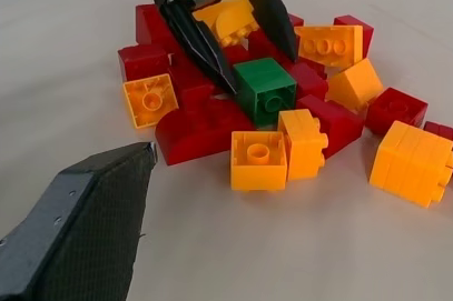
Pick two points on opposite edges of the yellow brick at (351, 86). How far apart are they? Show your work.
Physical size ≈ 2.8 cm
Endpoints: (343, 71), (363, 106)
Size in pixels = √((363 - 343)² + (106 - 71)²) = 40 px
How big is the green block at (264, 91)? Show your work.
Physical size ≈ 3.8 cm
Endpoints: (238, 96), (295, 87)
Size in pixels = √((295 - 238)² + (96 - 87)²) = 58 px
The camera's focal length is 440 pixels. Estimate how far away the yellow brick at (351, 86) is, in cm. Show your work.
Depth = focal length × physical size / size in pixels = 440 × 2.8 / 40 = 30.8 cm
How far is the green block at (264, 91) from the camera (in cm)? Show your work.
Depth = focal length × physical size / size in pixels = 440 × 3.8 / 58 = 28.8 cm
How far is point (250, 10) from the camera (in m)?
0.32
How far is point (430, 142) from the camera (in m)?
0.25
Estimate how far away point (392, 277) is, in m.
0.21
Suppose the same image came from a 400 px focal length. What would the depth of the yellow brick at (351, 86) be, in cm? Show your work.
Depth = focal length × physical size / size in pixels = 400 × 2.8 / 40 = 28.0 cm
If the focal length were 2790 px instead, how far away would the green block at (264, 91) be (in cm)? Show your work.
Depth = focal length × physical size / size in pixels = 2790 × 3.8 / 58 = 182.8 cm
